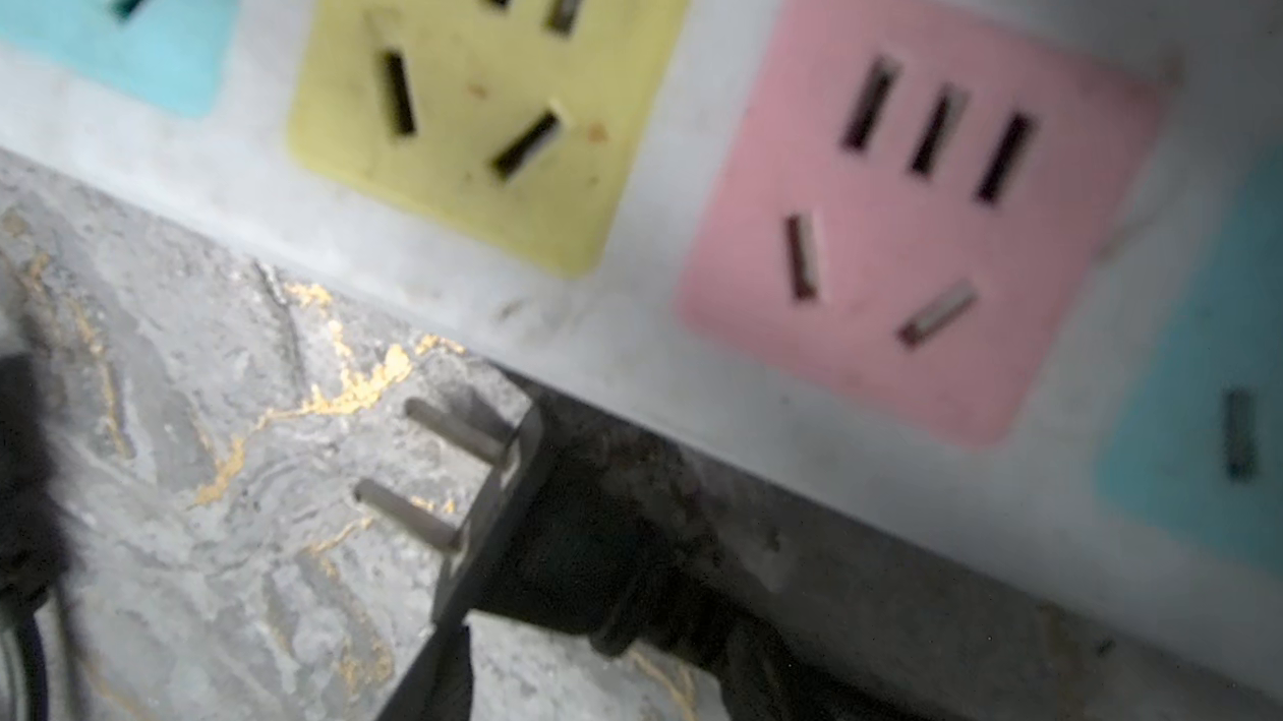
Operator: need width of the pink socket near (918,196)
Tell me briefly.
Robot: 1.3 in or so.
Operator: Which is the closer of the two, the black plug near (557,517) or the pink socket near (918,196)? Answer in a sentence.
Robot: The pink socket is the nearer one.
